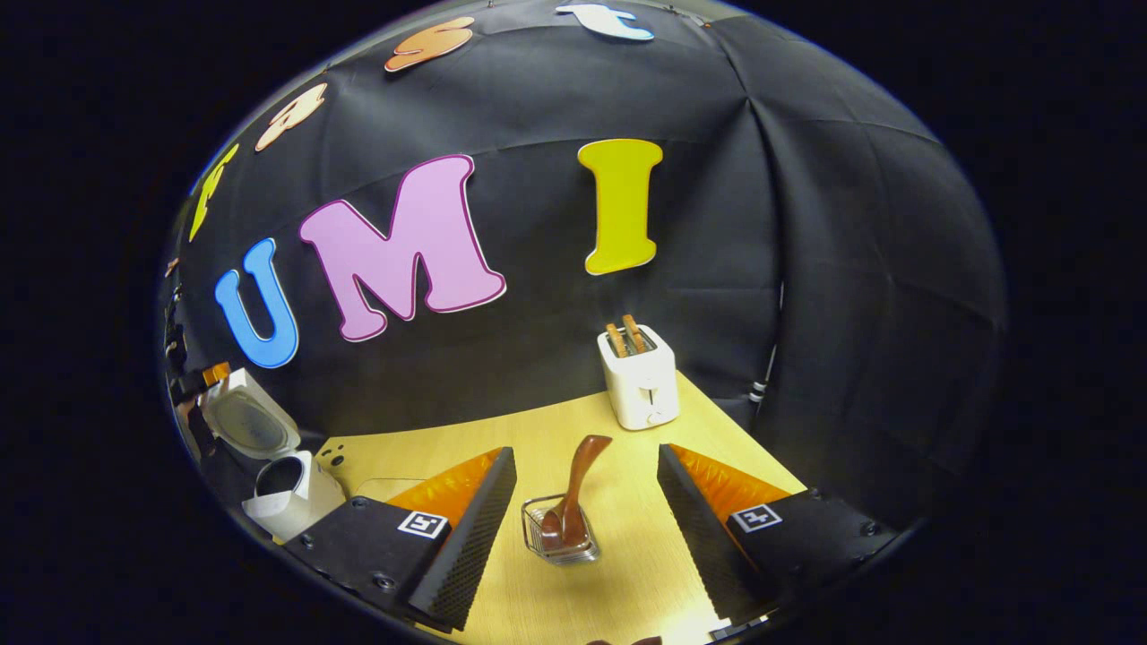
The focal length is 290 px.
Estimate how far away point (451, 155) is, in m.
0.364
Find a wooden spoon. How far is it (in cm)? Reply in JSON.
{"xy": [573, 493], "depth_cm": 29.8}
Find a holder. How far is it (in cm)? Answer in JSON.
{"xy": [560, 532], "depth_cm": 26.7}
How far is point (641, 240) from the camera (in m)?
0.541
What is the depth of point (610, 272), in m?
0.566
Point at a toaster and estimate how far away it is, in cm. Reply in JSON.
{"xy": [639, 377], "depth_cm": 48.0}
